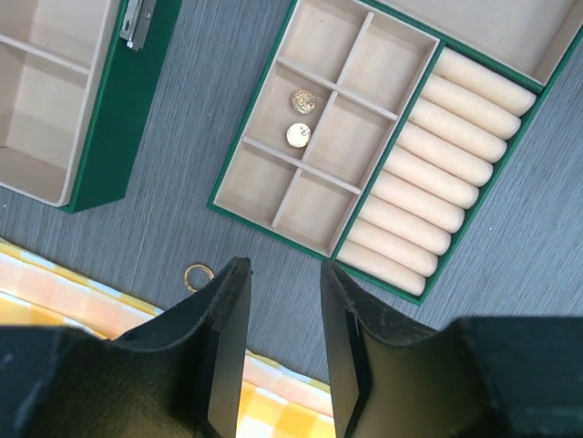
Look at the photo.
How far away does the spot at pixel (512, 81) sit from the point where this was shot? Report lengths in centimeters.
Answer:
20.6 cm
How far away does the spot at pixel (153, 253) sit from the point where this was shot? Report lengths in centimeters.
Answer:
26.0 cm
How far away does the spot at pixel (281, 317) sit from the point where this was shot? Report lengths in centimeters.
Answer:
26.6 cm
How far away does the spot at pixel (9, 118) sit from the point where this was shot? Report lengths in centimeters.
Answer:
23.8 cm
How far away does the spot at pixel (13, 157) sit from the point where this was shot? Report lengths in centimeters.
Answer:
23.1 cm
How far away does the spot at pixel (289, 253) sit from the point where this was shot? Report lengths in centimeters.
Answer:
25.5 cm
